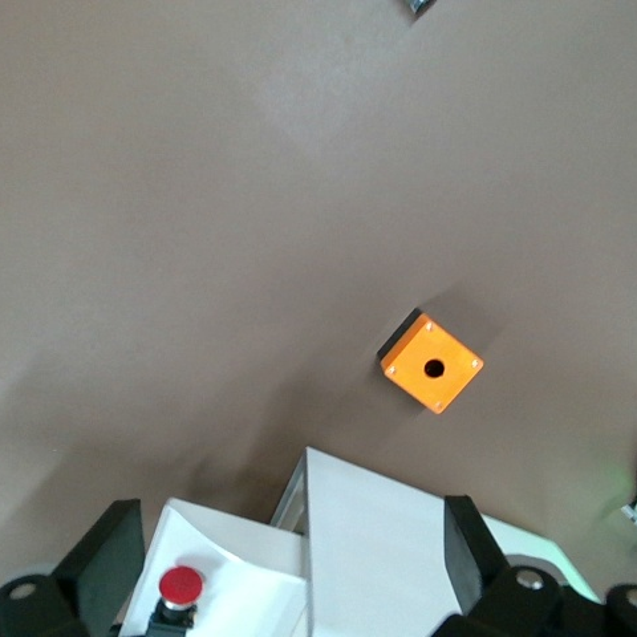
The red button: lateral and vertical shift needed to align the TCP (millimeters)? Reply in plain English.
The offset is 115 mm to the left and 206 mm down.
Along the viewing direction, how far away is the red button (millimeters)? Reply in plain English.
Close to 447 mm.
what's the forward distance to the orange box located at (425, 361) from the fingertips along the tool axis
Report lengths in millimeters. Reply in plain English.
Still 363 mm.
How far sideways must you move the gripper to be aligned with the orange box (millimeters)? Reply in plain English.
About 115 mm to the right, I think.
